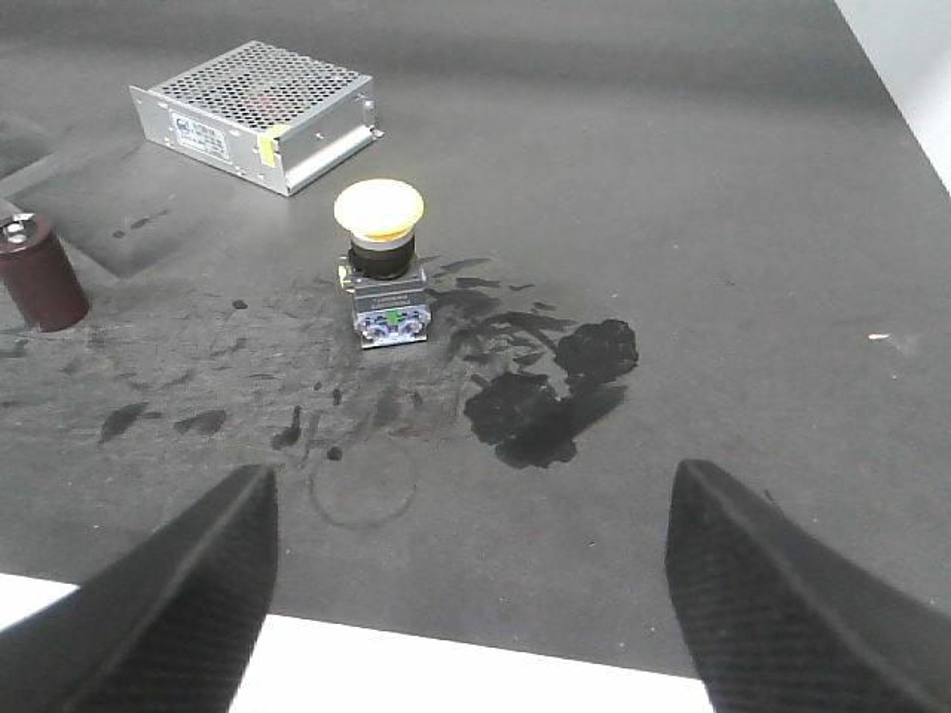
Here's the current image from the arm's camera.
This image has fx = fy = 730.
Q: Width across the yellow cap, please.
A: approximately 0.038 m
